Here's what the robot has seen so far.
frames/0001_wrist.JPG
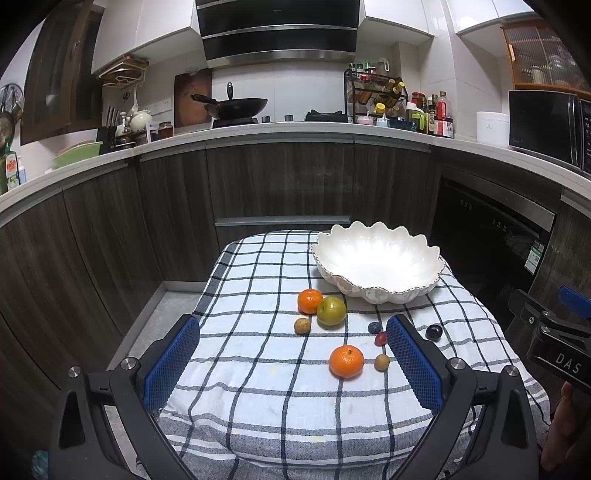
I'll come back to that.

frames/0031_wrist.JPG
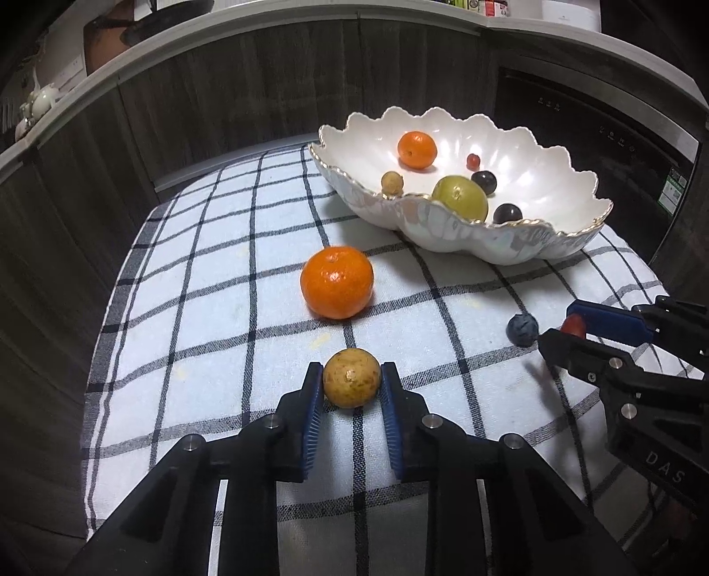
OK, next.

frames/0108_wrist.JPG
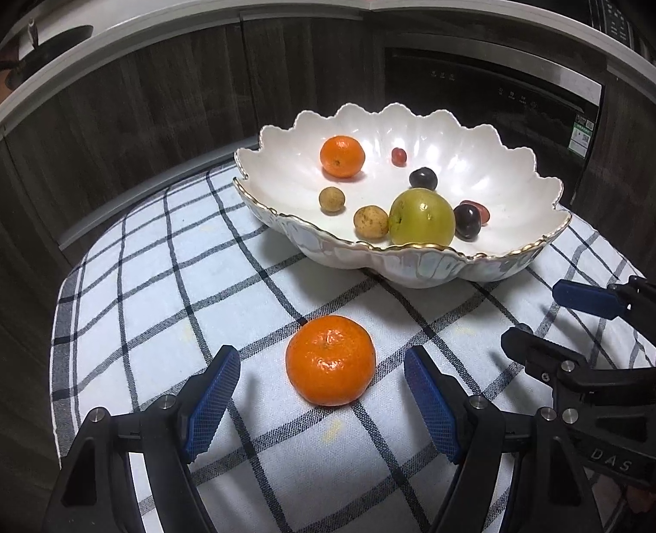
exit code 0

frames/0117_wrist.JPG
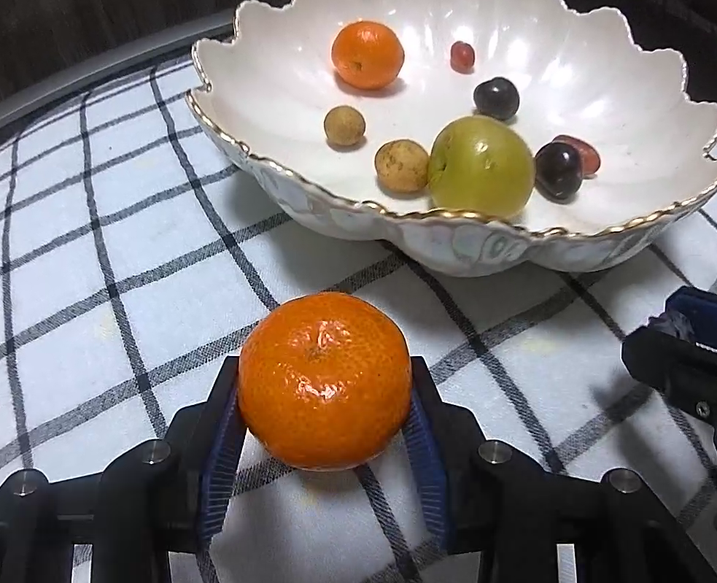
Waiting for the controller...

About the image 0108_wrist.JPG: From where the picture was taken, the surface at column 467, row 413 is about 6.7 centimeters away.
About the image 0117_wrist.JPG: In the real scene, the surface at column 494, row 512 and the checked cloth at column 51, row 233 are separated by 24.9 centimeters, point to point.
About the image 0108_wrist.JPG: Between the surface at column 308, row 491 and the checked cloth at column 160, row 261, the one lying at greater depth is the checked cloth at column 160, row 261.
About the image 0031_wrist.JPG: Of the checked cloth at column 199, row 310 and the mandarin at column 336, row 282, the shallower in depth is the mandarin.
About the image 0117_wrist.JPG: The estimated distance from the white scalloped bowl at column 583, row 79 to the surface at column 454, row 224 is 22.9 centimeters.
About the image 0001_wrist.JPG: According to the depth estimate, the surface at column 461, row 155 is 62.5 centimeters from the camera.
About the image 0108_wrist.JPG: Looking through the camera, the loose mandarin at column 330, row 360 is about 11.0 centimeters away.
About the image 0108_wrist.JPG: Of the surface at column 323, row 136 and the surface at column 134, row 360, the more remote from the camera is the surface at column 323, row 136.
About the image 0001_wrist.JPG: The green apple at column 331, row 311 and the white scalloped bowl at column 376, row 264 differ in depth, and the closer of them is the green apple.
